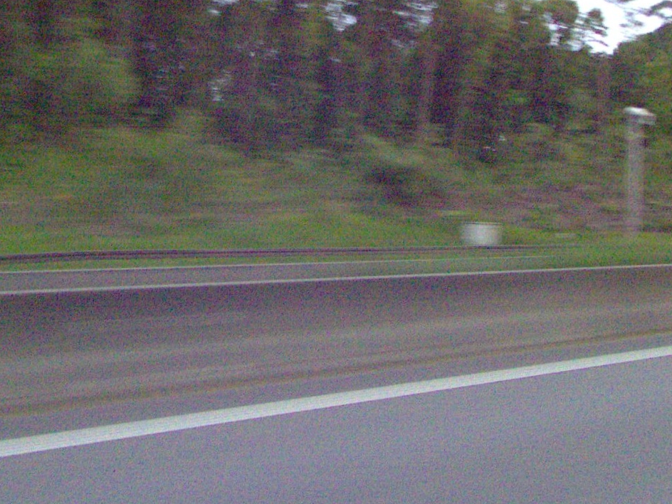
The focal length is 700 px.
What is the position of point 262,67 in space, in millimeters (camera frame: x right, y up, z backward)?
(-7498, 17924, -69384)

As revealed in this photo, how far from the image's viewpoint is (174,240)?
28.5 m

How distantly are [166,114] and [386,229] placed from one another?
39938 millimetres

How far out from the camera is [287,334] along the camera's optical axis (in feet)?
20.5

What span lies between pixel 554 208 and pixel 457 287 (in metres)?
41.8

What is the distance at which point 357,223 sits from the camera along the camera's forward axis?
3489 centimetres

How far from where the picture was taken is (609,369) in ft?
23.3

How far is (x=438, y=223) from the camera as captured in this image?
38.1 m

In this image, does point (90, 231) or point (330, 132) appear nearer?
point (90, 231)

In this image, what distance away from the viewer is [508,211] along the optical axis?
145 feet

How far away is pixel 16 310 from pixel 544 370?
475 cm

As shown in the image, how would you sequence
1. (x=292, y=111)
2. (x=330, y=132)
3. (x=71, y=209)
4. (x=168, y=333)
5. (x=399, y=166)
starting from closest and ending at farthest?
(x=168, y=333)
(x=71, y=209)
(x=399, y=166)
(x=330, y=132)
(x=292, y=111)

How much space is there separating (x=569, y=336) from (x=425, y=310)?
1.98m

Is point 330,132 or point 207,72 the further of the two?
point 330,132

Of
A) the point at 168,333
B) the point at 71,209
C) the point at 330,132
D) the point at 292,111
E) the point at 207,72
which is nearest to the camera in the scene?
the point at 168,333

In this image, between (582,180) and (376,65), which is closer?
(582,180)

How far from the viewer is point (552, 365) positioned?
7054 mm

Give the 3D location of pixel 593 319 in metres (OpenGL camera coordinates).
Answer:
(3.00, -0.75, -8.45)

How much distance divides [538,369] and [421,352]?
111cm

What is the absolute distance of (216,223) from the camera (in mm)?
31738

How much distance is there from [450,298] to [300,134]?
2704 inches

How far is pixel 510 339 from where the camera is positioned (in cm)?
761

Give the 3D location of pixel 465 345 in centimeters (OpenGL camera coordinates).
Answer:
(130, -90, -725)
